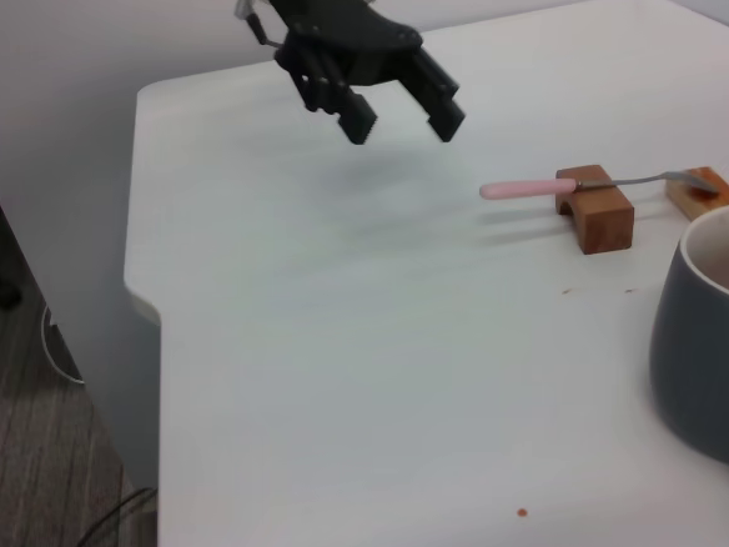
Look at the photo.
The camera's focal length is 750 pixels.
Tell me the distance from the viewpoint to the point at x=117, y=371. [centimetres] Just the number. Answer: 111.3
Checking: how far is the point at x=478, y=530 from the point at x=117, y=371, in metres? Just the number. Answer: 0.897
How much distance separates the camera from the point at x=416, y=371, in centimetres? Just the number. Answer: 39.6
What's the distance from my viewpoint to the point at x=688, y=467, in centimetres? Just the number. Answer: 32.7
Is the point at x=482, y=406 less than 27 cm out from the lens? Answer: No
